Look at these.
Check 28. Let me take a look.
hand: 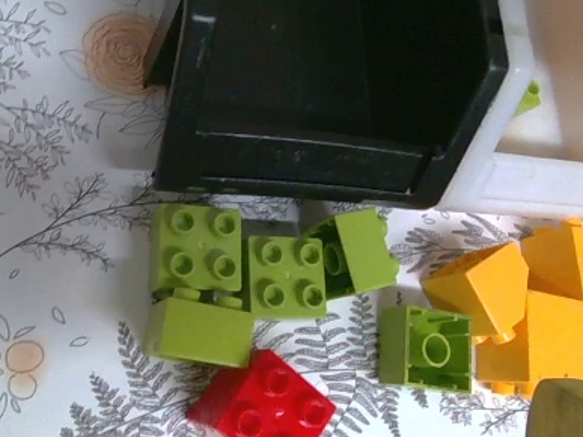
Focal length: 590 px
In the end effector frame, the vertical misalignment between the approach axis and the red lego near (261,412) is 7 centimetres down.
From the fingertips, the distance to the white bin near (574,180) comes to 23 centimetres.
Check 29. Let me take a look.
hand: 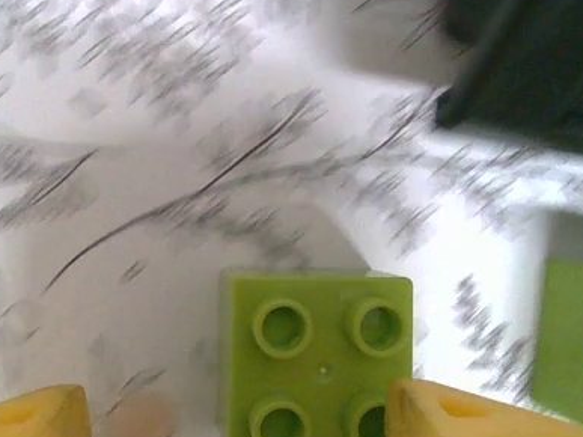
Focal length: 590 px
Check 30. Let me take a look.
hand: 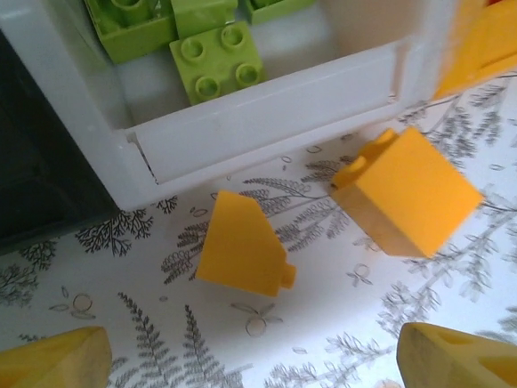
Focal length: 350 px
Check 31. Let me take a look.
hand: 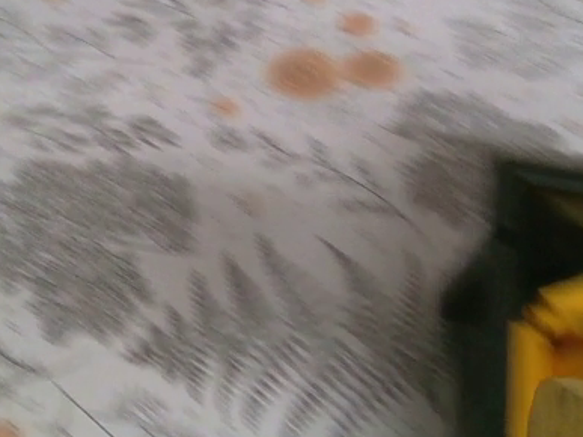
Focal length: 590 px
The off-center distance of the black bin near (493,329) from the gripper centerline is 8 centimetres right.
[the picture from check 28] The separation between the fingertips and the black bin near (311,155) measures 14 centimetres.
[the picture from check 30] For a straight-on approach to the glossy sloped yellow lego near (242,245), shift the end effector 0 centimetres left and 1 centimetre up.
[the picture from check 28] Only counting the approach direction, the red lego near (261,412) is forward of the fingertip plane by 7 centimetres.
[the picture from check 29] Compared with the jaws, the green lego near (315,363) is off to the right.
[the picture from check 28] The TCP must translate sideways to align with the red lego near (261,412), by 1 centimetre right.
